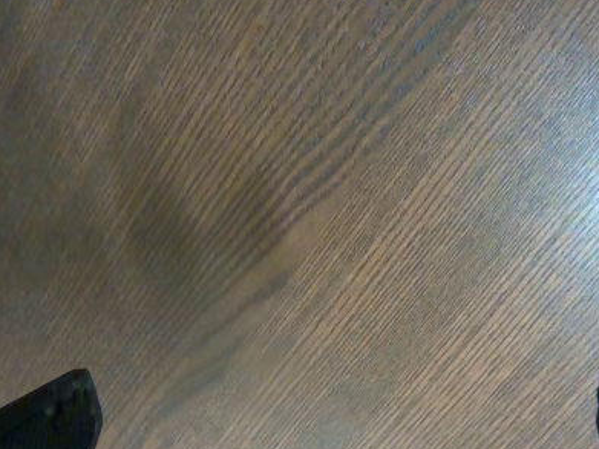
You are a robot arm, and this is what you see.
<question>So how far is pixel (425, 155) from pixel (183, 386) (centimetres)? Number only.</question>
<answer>14.6</answer>
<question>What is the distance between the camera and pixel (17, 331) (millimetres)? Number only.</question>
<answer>234</answer>
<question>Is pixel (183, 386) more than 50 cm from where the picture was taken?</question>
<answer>nope</answer>
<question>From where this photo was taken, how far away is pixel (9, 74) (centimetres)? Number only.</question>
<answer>20.7</answer>
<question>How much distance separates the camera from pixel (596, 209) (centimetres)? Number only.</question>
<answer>18.1</answer>
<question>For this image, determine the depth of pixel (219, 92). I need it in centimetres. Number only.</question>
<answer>19.4</answer>
